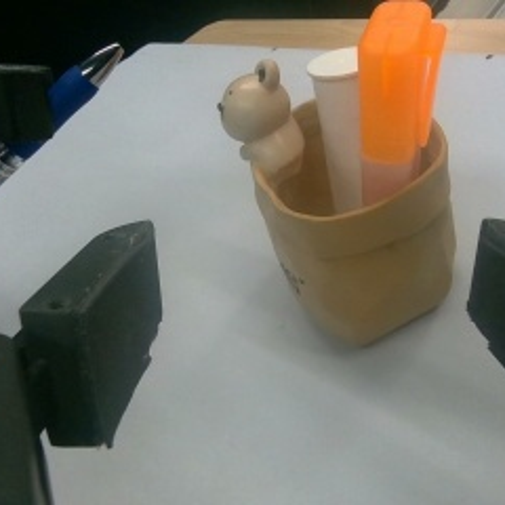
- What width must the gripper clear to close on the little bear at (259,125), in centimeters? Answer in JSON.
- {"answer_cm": 2.4}
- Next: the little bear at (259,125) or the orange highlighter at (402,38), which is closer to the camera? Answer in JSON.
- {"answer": "orange highlighter"}
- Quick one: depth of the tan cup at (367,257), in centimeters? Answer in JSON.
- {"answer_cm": 15.2}
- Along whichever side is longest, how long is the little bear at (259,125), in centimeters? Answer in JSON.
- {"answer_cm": 3.8}
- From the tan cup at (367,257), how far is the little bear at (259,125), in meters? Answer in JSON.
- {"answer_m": 0.060}
